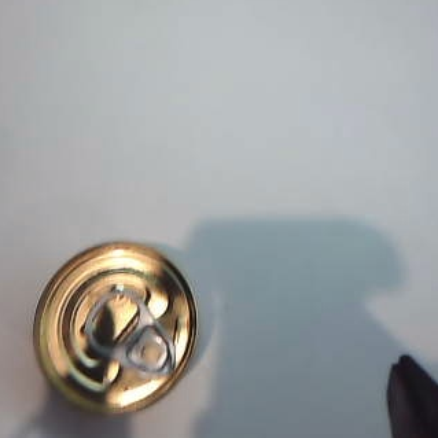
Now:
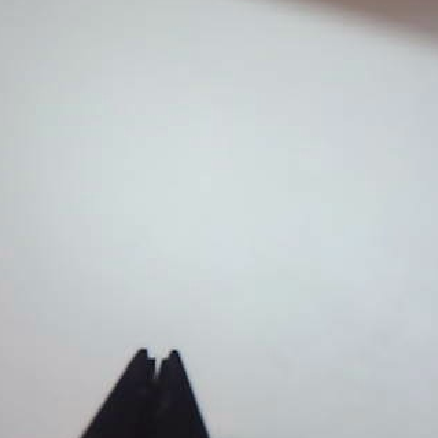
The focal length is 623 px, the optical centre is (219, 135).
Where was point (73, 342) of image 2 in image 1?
[8, 150]
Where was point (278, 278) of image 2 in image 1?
[338, 78]
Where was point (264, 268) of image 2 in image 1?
[318, 62]
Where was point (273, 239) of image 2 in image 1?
[338, 18]
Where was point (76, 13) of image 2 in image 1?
out of view
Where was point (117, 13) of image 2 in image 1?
out of view
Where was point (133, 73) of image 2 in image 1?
out of view
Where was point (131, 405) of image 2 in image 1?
on the gripper
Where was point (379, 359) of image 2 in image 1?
out of view
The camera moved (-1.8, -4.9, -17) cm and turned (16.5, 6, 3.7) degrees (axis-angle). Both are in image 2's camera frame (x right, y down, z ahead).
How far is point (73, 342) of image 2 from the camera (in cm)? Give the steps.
Same point in image 1: (8, 150)
Lens distortion: small
With the camera's turn undone = (8, 150) rotated by (-16.5, -6, -3.7) degrees = (-74, 359)
Disparity in x = -74 - 73 = -147 px
Pixels from centre = -74 - 219 = -293 px
Depth = (focal length × move right - pixels from centre × move ahead) / disparity = (623 × (-1.8) - (-293) × (-17)) / (-147) = (-1121.4 - 4981) / (-147) = -6102.4 / (-147) = 41.5 cm
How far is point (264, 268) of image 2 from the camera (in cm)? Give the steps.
Same point in image 1: (318, 62)
Lens distortion: small
With the camera's turn undone = (318, 62) rotated by (-16.5, -6, -3.7) degrees = (253, 239)
Disparity in y = 239 - 268 = -29 px
Pixels from centre = 239 - 135 = 104 px
Depth = (focal length × move down - pixels from centre × move ahead) / disparity = (623 × (-4.9) - 104 × (-17)) / (-29) = (-3052.7 - (-1768)) / (-29) = -1284.7 / (-29) = 44.3 cm
